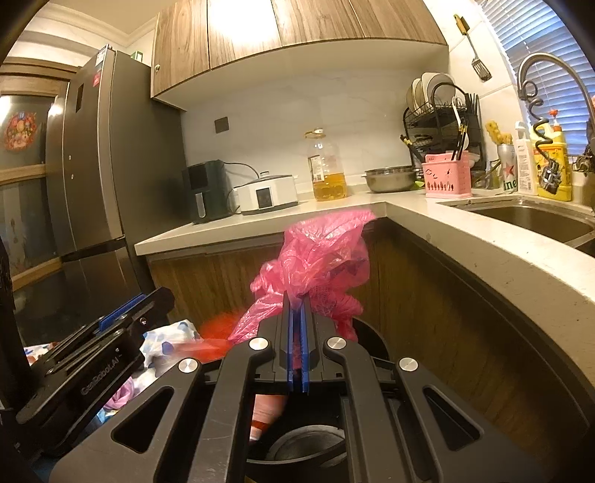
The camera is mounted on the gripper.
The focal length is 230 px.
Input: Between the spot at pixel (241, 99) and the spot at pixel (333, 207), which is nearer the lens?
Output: The spot at pixel (333, 207)
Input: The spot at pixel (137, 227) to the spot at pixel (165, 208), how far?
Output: ~23.5 centimeters
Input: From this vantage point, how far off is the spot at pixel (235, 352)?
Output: ~7.4 centimeters
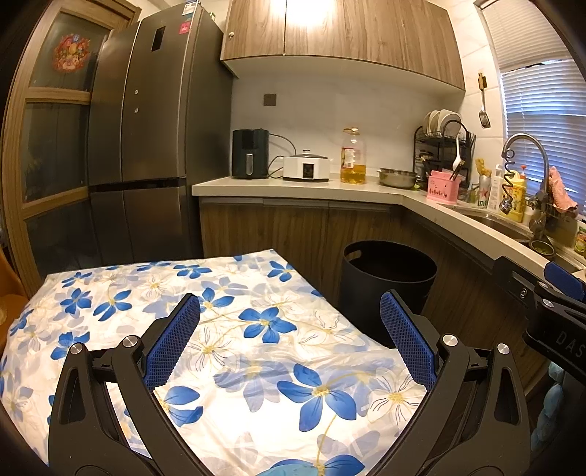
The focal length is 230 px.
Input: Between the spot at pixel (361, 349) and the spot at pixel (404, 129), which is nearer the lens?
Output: The spot at pixel (361, 349)
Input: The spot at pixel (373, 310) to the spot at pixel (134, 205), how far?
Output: ~107.5 centimeters
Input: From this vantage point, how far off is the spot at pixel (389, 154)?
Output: ~139.2 centimeters
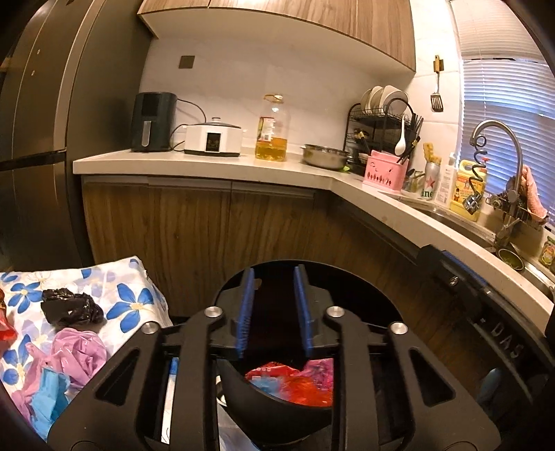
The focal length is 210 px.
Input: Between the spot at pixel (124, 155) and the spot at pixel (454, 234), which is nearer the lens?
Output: The spot at pixel (454, 234)
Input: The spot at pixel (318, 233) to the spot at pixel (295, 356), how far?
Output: ~49.9 centimeters
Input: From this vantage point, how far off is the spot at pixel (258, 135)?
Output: ~97.0 centimeters
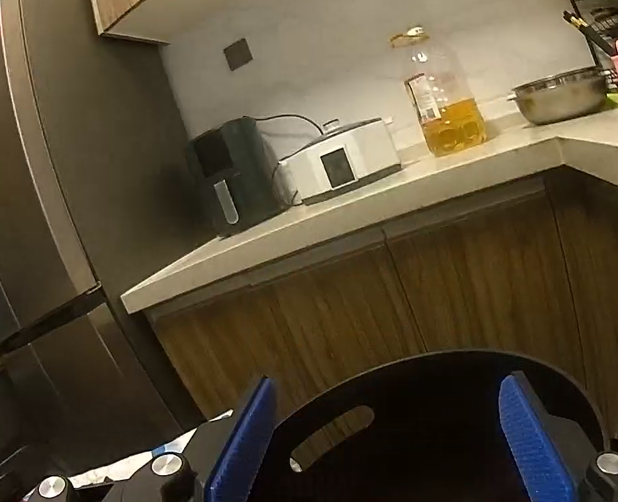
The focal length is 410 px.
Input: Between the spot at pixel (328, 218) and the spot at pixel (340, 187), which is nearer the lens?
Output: The spot at pixel (328, 218)
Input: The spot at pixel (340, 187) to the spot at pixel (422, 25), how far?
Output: ~59.0 centimeters
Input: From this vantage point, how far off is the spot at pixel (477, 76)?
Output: ~105.8 centimeters
